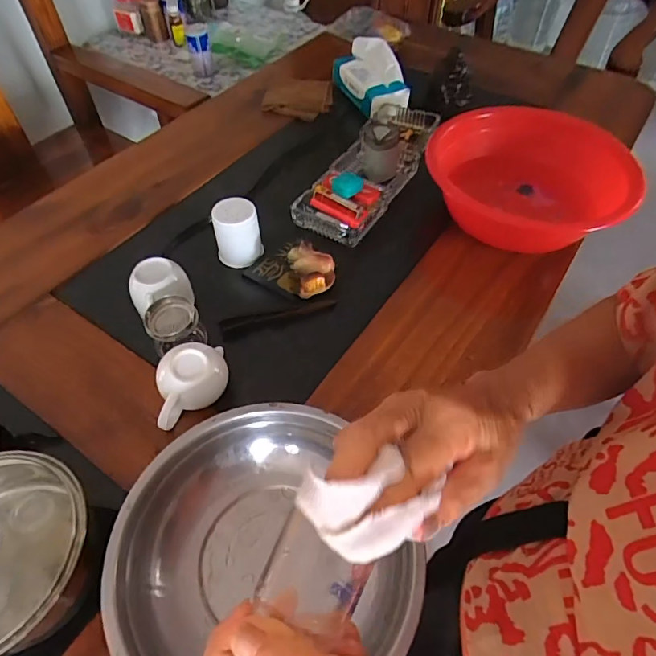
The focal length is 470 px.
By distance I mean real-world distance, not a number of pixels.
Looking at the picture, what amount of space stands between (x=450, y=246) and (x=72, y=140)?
1.303 meters

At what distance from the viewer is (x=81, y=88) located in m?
1.314

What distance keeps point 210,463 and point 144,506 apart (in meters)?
0.070

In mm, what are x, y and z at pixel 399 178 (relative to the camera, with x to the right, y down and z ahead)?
(120, -253, 784)

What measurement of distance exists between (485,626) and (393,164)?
699 mm

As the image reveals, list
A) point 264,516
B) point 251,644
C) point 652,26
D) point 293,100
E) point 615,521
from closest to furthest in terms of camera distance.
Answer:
point 251,644
point 615,521
point 264,516
point 293,100
point 652,26

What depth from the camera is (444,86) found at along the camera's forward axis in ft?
2.974

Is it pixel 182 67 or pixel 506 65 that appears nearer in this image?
pixel 506 65

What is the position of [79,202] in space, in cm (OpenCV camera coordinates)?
(-42.8, -21.7, 80.3)

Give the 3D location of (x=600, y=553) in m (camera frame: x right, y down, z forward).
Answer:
(0.158, 0.131, 0.271)

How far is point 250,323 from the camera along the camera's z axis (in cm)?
61.6

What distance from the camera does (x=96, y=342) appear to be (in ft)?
1.968

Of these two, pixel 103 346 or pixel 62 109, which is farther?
pixel 62 109

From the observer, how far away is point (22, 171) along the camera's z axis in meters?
1.324

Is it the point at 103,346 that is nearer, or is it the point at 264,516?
the point at 264,516

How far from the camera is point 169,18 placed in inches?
55.48

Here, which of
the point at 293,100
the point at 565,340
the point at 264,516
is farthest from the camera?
the point at 293,100

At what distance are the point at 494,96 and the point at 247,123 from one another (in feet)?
1.710

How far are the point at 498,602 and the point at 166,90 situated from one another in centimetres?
118.7

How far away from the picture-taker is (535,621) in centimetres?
31.5

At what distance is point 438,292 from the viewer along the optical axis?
2.134 ft

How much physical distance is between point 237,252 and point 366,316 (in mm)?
211

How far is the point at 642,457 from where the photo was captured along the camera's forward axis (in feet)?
0.852
